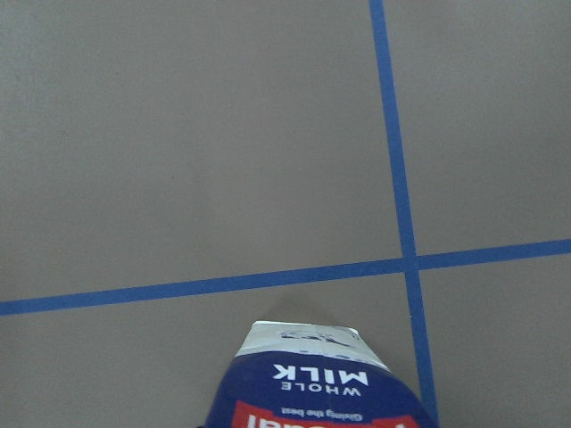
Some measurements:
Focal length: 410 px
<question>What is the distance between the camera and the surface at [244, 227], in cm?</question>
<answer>Around 30 cm.</answer>
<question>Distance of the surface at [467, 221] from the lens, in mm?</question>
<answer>Estimated at 298 mm.</answer>
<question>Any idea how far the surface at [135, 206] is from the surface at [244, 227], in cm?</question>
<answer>approx 8 cm</answer>
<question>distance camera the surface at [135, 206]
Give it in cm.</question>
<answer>31 cm, roughly.</answer>
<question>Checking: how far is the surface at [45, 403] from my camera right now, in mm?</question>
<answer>It's about 299 mm away.</answer>
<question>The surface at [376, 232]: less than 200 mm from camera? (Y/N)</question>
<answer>N</answer>
